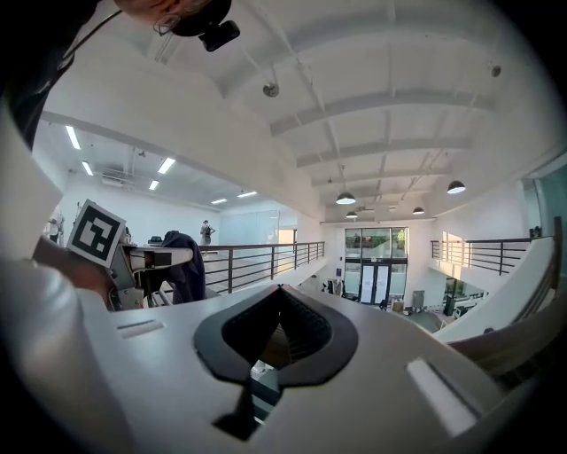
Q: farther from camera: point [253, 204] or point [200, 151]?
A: point [253, 204]
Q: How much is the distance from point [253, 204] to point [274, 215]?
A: 1.12 m
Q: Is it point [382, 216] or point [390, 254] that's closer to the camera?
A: point [382, 216]
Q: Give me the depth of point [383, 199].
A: 4.95 m
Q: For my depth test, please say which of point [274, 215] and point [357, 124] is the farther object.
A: point [274, 215]
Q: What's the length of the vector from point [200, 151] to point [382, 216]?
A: 5.51 m
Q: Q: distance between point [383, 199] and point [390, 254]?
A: 2.58 m
